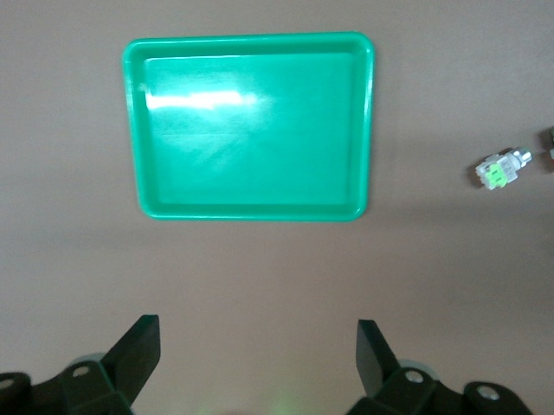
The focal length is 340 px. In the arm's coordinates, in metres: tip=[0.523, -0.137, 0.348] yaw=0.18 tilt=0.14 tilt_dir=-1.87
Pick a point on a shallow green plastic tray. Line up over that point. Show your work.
Shallow green plastic tray: pixel (251, 124)
Where the gripper would land: (288, 202)
Error right in the picture ~ -0.051 m
Error up in the picture ~ 0.116 m
Picture right, in the arm's axes = (cos(yaw), sin(yaw)) = (cos(0.18), sin(0.18)) = (0.984, 0.179)
Picture up, in the arm's axes = (-sin(yaw), cos(yaw)) = (-0.179, 0.984)
Move = error right * picture right + error up * picture up = -0.051 * (0.984, 0.179) + 0.116 * (-0.179, 0.984) = (-0.071, 0.105) m
Goal = tip + move = (0.523, -0.137) + (-0.071, 0.105) = (0.452, -0.032) m
Distance to move = sqrt((-0.071)**2 + 0.105**2) = 0.127 m
Lined up already (within 0.02 m)? 0.127 >= 0.02, so no
